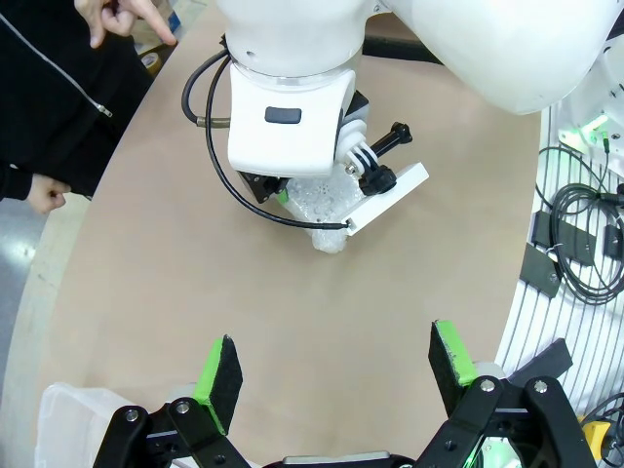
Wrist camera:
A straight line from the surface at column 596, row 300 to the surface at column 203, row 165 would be 28.1 inches long.
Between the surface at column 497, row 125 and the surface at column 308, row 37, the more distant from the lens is the surface at column 497, row 125.
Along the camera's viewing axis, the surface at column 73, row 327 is 16.5 inches out.
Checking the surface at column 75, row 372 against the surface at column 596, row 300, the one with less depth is the surface at column 75, row 372.
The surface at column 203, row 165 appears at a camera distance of 17.8 inches.
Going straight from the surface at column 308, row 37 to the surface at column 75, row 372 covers 20.2 inches.
